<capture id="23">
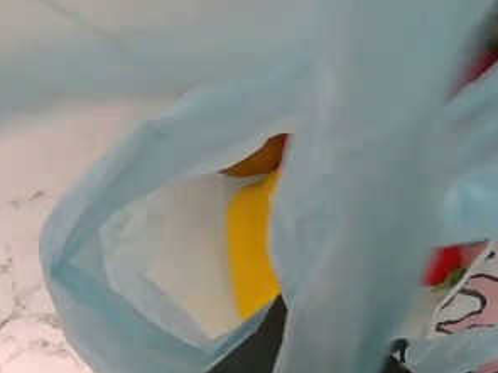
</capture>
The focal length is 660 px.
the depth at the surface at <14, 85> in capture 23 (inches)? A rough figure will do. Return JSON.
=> {"result_in": 15}
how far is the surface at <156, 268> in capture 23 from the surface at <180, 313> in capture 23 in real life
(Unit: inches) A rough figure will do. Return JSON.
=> {"result_in": 1}
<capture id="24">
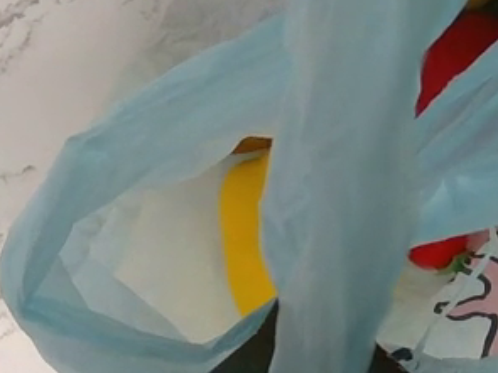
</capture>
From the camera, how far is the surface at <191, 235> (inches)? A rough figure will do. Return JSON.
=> {"result_in": 14}
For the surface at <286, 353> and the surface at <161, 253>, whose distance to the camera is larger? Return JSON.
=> {"result": "surface at <161, 253>"}
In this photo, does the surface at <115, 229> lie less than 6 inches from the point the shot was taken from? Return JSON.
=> {"result": false}
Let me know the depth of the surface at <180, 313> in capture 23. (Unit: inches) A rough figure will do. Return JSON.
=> {"result_in": 14}
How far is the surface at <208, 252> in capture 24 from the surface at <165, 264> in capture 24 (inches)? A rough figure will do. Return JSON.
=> {"result_in": 1}
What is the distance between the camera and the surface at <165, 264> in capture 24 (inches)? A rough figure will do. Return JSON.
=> {"result_in": 14}
